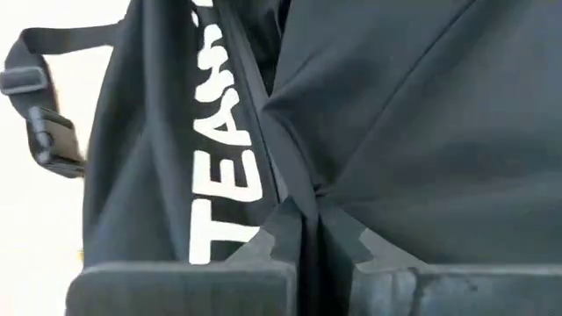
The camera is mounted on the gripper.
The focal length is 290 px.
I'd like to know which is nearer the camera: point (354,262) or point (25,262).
point (354,262)

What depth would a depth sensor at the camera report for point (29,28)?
27.3cm

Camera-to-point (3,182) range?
23.0cm

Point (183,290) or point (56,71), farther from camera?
point (56,71)

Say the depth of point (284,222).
7.7cm

